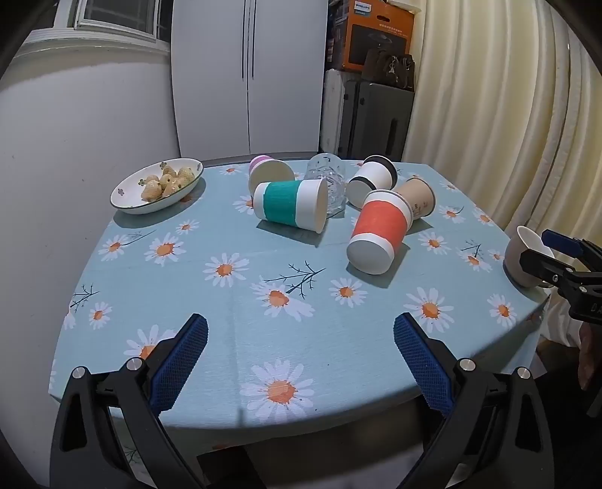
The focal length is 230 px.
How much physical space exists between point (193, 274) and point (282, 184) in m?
0.16

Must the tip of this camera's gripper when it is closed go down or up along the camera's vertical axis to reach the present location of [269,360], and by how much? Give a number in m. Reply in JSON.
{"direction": "down", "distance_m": 0.063}

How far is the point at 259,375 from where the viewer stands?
0.588ft

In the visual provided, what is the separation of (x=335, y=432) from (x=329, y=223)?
0.51 metres

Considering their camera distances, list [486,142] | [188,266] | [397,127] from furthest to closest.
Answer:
[397,127] → [486,142] → [188,266]

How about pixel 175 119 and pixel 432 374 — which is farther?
pixel 175 119

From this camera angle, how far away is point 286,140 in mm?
1524

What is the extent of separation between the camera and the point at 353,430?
455 mm

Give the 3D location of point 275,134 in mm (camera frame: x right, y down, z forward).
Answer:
(-191, -817, 1474)

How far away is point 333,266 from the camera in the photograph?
0.28 meters

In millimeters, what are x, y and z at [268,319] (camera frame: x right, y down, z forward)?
(-34, 67, 224)

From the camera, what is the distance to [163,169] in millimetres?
435

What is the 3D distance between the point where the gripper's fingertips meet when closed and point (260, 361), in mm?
95

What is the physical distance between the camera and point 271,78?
1.19 metres

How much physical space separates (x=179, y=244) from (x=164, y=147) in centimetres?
125.3

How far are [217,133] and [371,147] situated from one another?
101.1 centimetres

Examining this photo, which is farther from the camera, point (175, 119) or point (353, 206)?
point (175, 119)

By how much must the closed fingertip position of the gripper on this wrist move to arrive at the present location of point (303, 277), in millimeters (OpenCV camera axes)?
(2, -5, 135)

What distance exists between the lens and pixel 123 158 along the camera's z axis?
27.54 inches

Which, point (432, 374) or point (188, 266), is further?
point (188, 266)

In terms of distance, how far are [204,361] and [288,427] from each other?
9.5 centimetres

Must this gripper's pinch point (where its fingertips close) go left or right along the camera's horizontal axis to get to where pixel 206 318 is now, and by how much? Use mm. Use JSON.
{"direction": "left", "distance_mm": 99}

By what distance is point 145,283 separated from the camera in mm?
240

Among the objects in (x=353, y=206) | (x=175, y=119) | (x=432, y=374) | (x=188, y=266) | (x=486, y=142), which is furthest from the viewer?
(x=175, y=119)

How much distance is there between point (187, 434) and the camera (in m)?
0.14

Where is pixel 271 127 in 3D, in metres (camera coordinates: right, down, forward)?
(-0.214, -0.854, 1.431)

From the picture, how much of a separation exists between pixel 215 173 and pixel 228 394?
17.13 inches
